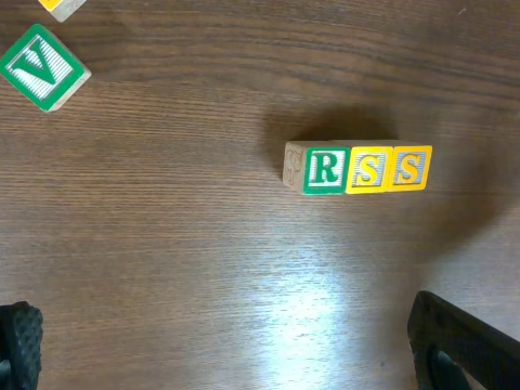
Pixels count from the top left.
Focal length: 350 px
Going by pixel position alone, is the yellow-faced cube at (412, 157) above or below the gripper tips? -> Above.
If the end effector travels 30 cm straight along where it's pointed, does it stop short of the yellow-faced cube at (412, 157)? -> No.
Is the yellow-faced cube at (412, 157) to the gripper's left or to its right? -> Right.
